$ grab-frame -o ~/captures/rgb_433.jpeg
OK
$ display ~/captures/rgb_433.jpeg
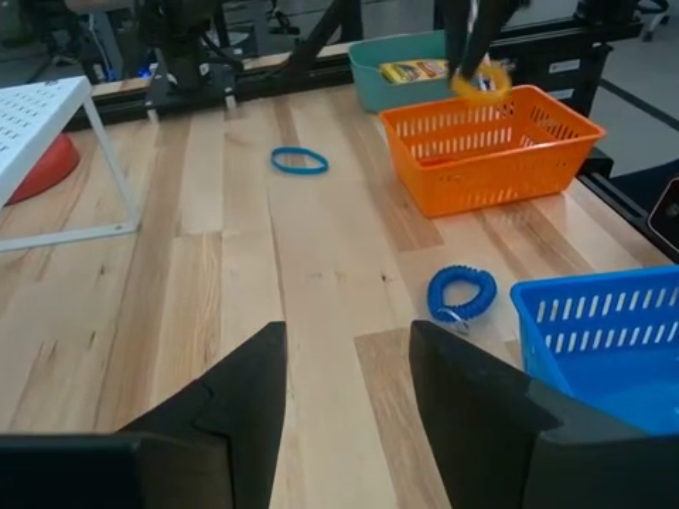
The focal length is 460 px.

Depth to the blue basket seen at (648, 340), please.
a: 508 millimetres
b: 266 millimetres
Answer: b
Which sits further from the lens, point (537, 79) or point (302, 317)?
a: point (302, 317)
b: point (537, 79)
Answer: b
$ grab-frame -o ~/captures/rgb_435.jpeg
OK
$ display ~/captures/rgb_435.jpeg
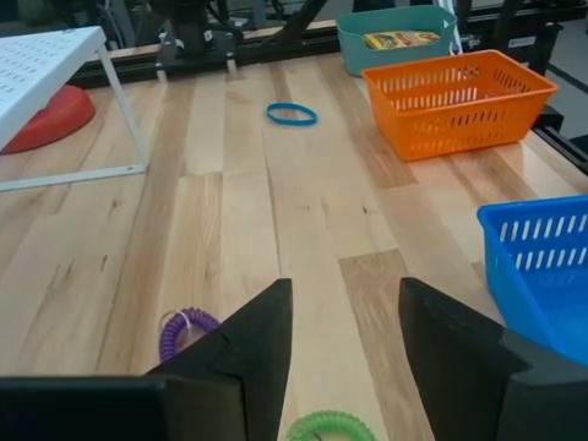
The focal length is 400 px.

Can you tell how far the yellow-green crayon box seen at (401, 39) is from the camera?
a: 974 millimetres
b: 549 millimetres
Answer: b
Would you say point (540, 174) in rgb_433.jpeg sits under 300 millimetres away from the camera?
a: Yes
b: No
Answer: b
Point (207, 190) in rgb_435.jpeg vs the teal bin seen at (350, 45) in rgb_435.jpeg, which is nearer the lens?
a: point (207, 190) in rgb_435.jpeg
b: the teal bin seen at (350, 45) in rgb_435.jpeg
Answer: a
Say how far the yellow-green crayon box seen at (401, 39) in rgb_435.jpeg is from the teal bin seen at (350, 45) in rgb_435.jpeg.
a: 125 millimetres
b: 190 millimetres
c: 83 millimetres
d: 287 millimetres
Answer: c
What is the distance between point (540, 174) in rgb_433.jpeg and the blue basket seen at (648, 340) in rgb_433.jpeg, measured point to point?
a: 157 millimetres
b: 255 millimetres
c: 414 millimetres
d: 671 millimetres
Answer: a
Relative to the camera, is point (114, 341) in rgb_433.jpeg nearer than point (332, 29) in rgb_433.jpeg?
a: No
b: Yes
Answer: b
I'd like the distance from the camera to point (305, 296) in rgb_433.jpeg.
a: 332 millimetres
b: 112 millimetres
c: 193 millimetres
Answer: a
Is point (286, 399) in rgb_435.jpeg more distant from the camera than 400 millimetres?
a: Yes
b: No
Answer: b
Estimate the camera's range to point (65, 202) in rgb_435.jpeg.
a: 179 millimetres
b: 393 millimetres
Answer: b
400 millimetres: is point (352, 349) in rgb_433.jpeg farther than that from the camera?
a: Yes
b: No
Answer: b
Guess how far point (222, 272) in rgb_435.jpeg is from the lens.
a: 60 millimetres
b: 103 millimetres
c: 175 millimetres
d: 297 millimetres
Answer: d
